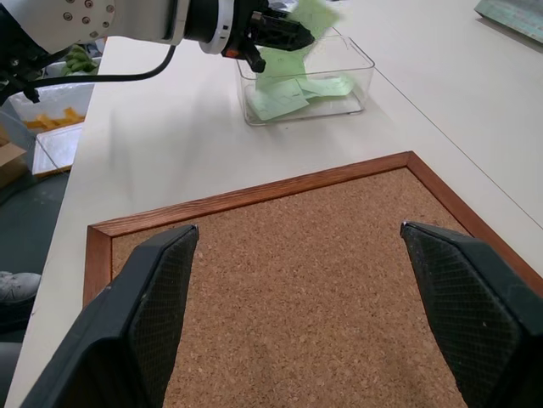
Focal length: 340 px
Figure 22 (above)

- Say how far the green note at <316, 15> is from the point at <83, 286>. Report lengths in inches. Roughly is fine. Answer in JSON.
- {"answer_in": 12}
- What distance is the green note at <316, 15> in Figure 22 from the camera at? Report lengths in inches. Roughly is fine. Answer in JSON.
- {"answer_in": 13}
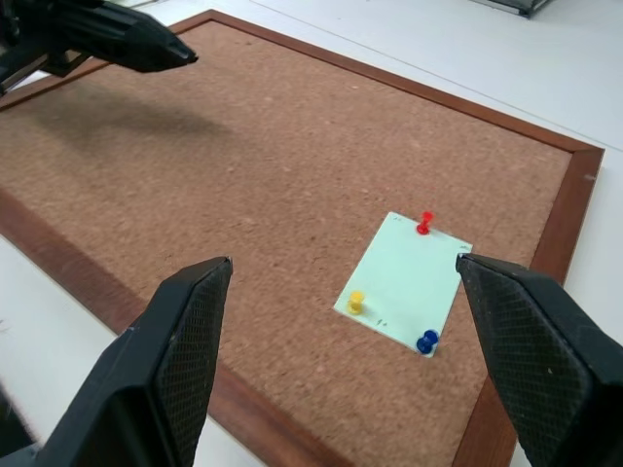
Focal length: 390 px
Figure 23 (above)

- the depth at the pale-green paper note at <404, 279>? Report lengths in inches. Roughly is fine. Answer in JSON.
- {"answer_in": 8}
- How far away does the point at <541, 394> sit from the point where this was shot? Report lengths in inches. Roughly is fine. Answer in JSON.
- {"answer_in": 3}
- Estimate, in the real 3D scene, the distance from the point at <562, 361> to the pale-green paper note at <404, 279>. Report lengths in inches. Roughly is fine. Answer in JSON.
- {"answer_in": 5}
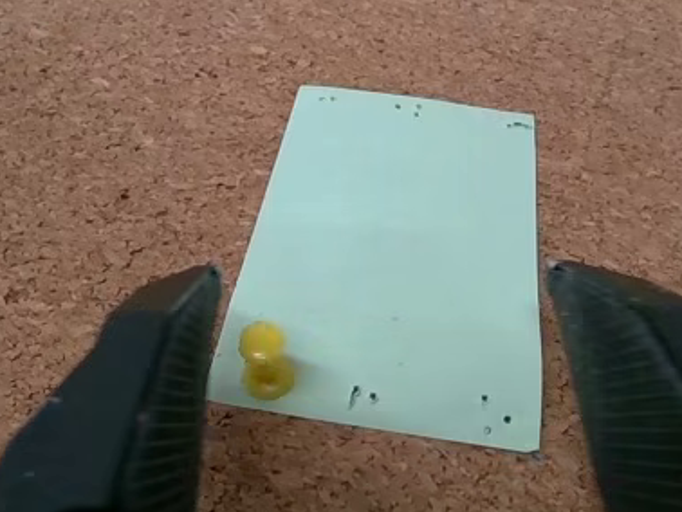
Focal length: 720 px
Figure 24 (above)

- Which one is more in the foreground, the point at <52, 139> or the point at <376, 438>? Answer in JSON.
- {"answer": "point at <376, 438>"}
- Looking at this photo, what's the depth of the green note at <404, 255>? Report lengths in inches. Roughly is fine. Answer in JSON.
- {"answer_in": 5}
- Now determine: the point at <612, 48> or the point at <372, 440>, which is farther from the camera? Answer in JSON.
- {"answer": "point at <612, 48>"}
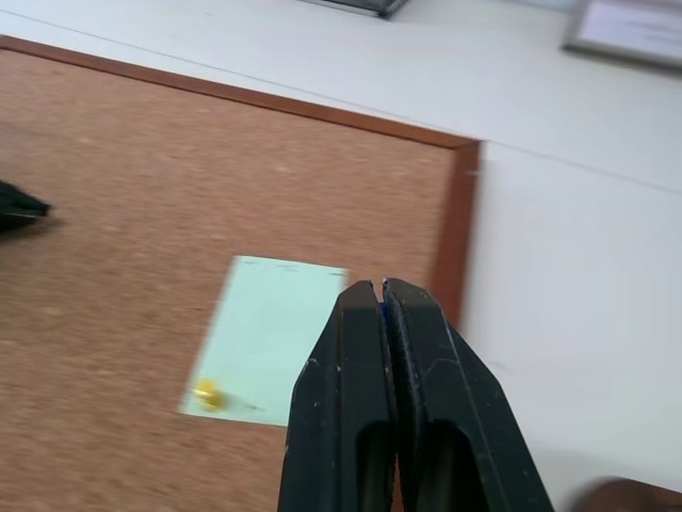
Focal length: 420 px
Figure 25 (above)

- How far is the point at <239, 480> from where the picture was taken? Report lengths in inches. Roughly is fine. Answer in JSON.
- {"answer_in": 5}
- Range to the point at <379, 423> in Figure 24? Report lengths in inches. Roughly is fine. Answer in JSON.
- {"answer_in": 4}
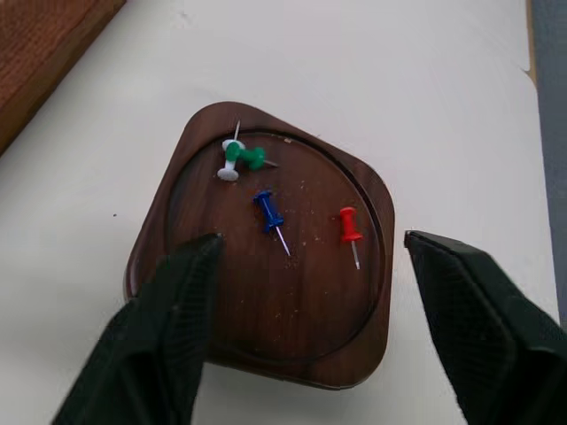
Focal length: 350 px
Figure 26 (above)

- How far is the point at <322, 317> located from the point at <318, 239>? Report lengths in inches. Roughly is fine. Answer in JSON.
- {"answer_in": 1}
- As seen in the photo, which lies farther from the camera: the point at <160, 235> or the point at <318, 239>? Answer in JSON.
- {"answer": "point at <318, 239>"}
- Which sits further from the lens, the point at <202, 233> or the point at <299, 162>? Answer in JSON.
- {"answer": "point at <299, 162>"}
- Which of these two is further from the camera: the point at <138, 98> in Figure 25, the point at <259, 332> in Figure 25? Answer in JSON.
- {"answer": "point at <138, 98> in Figure 25"}
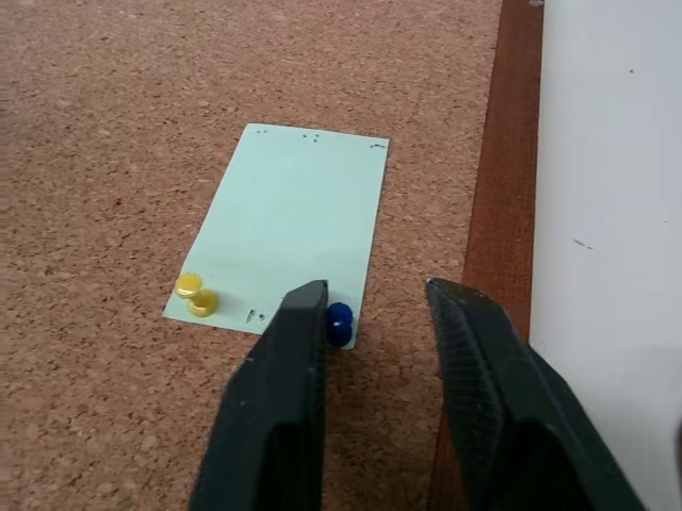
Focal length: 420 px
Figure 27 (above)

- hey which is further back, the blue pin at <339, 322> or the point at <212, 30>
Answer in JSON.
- {"answer": "point at <212, 30>"}
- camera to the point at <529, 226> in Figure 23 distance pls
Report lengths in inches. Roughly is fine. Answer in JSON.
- {"answer_in": 9}
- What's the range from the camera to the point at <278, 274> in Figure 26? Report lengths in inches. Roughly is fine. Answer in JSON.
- {"answer_in": 5}
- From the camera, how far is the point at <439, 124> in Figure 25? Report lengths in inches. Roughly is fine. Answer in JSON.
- {"answer_in": 13}
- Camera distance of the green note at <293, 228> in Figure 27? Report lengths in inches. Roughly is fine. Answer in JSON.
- {"answer_in": 5}
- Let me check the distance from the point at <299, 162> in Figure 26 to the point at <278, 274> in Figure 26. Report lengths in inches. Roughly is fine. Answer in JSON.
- {"answer_in": 2}
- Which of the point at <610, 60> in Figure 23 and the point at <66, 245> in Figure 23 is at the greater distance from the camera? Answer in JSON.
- {"answer": "point at <610, 60> in Figure 23"}
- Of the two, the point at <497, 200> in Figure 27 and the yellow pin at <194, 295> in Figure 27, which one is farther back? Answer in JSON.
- {"answer": "point at <497, 200> in Figure 27"}
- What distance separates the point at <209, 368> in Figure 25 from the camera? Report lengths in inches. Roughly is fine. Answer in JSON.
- {"answer_in": 6}
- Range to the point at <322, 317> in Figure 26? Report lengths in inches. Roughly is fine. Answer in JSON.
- {"answer_in": 5}
